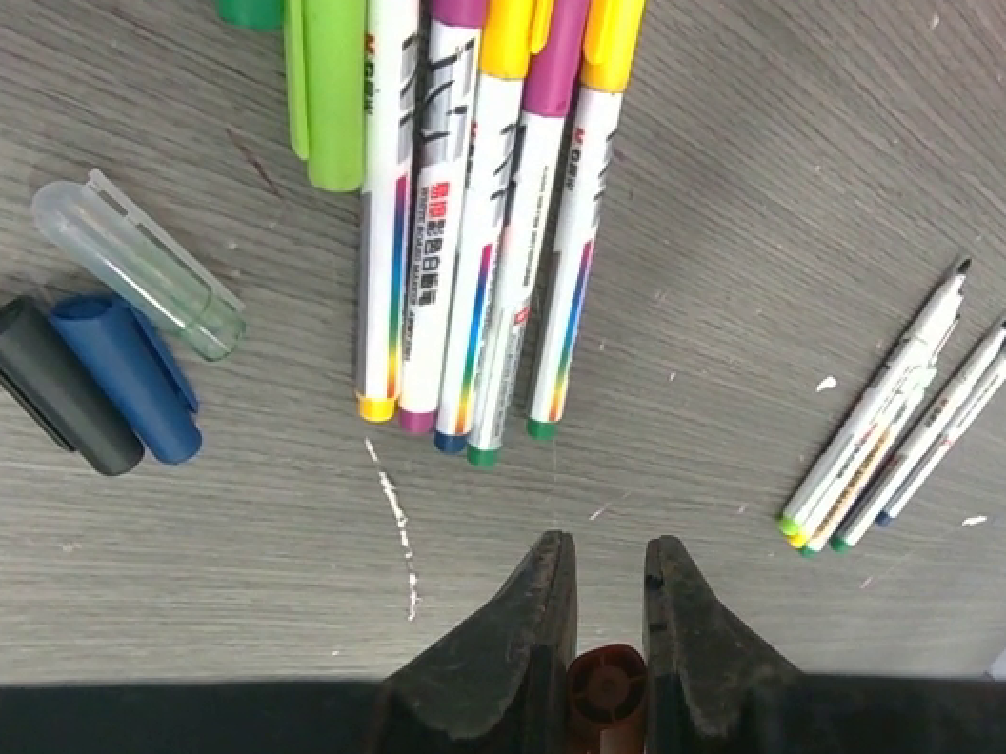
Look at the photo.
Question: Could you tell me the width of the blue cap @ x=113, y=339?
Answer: Around 1.5 cm

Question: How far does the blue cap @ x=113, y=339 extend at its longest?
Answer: Around 4.0 cm

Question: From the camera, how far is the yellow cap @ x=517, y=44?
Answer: Around 16.8 cm

